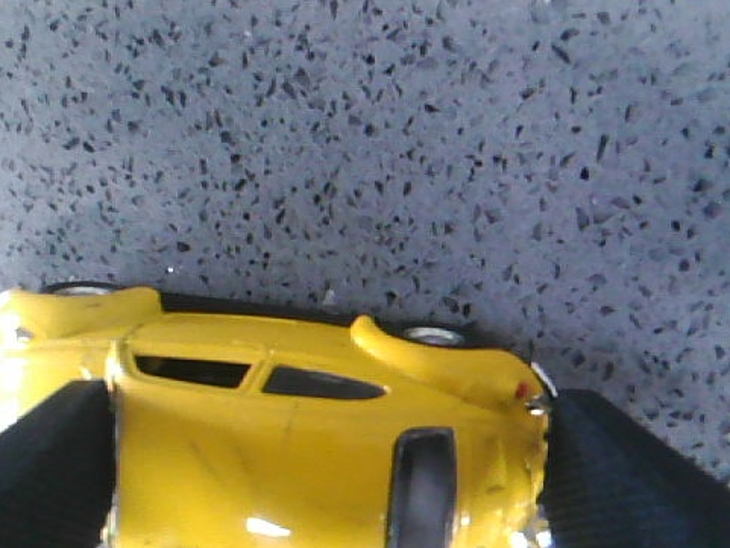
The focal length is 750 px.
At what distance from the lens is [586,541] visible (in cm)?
10.7

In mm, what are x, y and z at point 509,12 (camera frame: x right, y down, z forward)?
(25, -46, 133)

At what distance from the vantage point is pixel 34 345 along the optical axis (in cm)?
12.0

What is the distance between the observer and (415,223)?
5.57 inches

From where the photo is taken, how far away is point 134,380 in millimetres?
110

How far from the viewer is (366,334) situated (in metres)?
0.12

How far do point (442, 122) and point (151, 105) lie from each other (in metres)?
0.06

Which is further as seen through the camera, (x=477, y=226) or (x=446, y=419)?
(x=477, y=226)

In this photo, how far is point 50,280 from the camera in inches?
6.22

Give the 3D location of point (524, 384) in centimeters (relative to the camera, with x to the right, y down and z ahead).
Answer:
(2.5, 1.7, 12.0)

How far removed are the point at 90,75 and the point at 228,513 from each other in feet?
0.30

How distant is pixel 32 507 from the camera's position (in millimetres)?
89

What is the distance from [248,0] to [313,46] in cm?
1.6

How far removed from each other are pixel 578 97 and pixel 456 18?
2.6cm

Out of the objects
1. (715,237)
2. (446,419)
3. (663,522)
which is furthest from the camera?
(715,237)

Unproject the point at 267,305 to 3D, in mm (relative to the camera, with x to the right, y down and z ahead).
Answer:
(-20, 6, 150)

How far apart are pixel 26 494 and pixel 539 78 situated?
0.340ft

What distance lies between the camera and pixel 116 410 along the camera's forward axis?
110 millimetres

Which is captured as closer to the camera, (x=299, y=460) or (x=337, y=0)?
(x=299, y=460)

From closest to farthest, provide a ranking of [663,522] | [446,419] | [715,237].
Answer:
[663,522], [446,419], [715,237]

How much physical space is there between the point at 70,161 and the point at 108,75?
0.02 metres

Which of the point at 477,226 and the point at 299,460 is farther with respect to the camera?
the point at 477,226

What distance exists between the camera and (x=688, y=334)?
0.445 feet
